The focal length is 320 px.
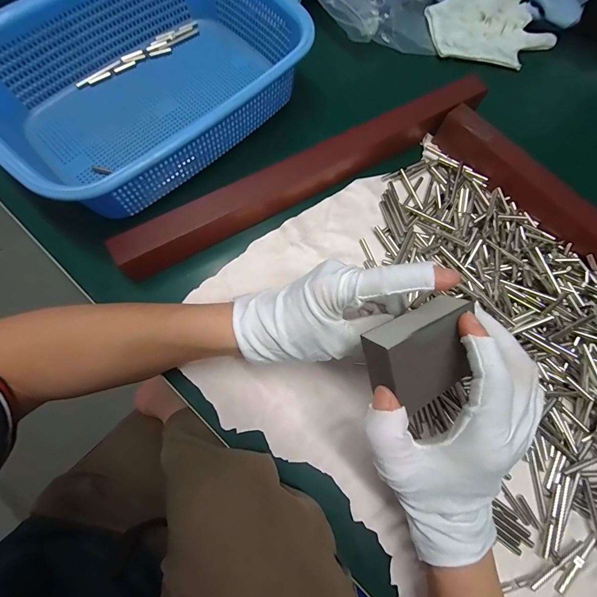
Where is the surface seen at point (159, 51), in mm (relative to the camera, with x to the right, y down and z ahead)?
(-158, -281, 356)

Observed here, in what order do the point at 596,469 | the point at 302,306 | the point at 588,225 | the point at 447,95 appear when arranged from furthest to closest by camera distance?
the point at 447,95, the point at 588,225, the point at 596,469, the point at 302,306

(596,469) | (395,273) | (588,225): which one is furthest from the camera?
(588,225)

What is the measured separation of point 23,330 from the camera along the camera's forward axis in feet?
0.750

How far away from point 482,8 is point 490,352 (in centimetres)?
46.2

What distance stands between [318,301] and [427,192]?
212 millimetres

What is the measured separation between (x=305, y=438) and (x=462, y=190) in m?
0.276

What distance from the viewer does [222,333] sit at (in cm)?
22.7

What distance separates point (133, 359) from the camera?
0.235 m

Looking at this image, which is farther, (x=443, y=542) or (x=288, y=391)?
(x=288, y=391)

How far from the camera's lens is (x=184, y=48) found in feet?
1.186

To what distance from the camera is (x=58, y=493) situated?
0.399 m

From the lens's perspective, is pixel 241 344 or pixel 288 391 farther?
pixel 288 391

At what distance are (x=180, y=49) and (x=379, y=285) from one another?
381mm

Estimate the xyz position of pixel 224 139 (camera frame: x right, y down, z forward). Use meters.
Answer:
(-0.071, -0.155, 0.306)

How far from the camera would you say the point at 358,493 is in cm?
25.1

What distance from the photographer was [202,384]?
26.9cm

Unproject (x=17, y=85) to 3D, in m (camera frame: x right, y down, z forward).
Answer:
(-0.273, -0.208, 0.312)

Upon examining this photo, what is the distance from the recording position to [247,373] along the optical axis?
0.274 m

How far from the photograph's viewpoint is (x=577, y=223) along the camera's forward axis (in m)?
0.288

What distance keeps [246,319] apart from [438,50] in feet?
1.339

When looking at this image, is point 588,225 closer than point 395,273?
No

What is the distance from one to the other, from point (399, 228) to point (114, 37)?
0.369 m
